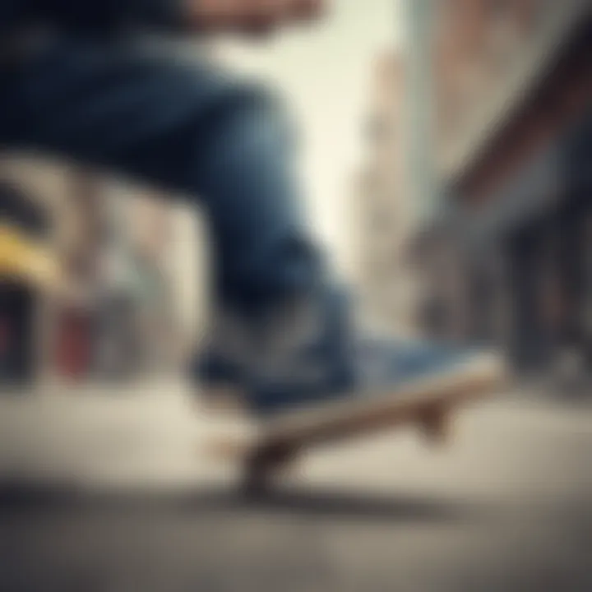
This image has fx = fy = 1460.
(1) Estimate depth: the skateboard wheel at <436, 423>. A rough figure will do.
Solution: 3.03 metres
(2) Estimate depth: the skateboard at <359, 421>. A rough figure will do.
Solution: 3.05 metres
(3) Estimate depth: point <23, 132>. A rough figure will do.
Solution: 3.19 metres
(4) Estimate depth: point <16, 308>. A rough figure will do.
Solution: 3.14 metres
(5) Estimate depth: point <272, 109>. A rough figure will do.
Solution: 3.13 metres
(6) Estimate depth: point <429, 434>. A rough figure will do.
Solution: 3.04 metres
